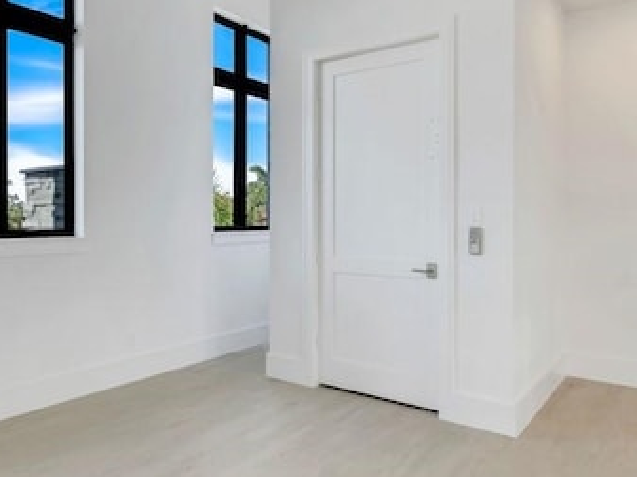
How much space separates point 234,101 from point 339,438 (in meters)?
3.27

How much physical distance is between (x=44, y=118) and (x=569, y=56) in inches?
154

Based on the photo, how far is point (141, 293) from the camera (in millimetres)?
4141

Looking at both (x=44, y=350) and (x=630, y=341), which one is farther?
(x=630, y=341)

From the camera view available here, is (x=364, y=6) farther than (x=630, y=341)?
No

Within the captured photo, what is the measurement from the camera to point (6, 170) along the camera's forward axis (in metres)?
3.29

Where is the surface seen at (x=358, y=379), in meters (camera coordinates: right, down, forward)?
(0.24, 0.96, 4.00)

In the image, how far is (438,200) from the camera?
3.62m

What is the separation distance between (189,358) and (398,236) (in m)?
1.99

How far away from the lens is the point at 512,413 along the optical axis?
11.2ft

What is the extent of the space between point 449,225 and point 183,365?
2.35 meters

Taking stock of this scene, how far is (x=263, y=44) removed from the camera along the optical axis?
5605 millimetres

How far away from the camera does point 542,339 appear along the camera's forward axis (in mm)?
4131

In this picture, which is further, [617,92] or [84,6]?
[617,92]

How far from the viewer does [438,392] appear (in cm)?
364

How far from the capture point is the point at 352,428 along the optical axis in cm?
339

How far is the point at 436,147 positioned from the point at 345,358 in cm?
155

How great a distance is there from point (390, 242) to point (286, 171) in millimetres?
927

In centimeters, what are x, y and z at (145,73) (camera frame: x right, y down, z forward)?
(-132, -126, 410)

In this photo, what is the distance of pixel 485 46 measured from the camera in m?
3.40

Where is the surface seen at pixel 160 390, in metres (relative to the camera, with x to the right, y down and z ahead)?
(-1.12, 1.07, 3.89)
